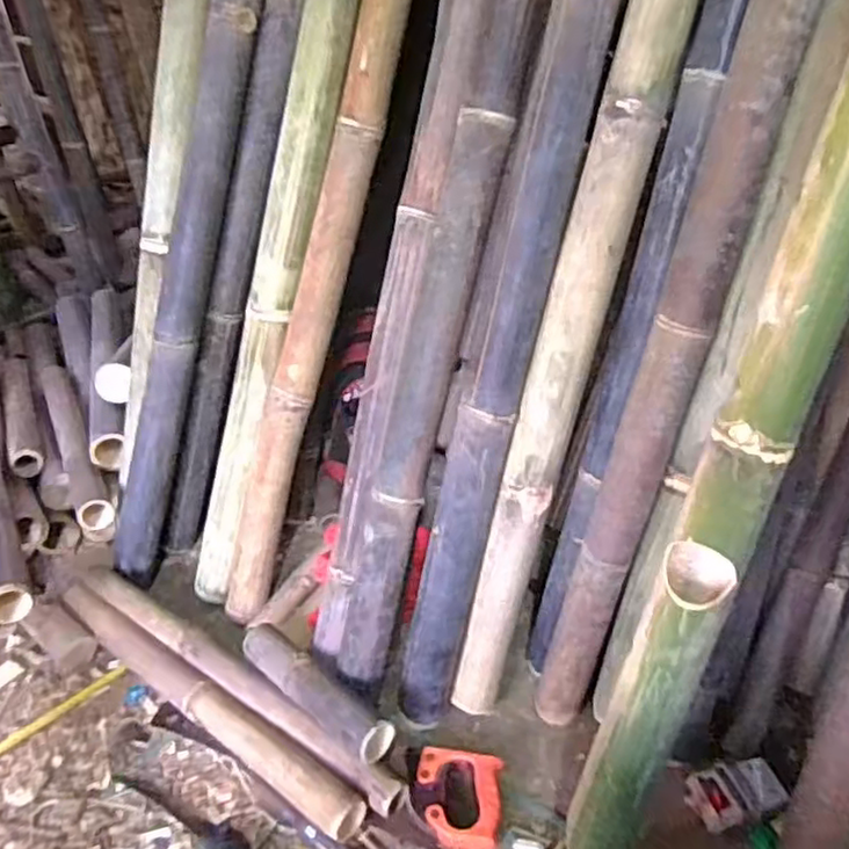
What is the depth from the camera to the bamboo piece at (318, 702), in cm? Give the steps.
Opposite edges: (246, 632), (388, 752)
Real size parallel to the image plane ≈ 24.5 cm
Apparent size = sqrt((388 - 246)^2 + (752 - 632)^2) = 186 px
Focal length ≈ 760 px
Distance from the camera = focal length * real size / apparent size = 760 * 24.5 / 186 = 100.1 cm
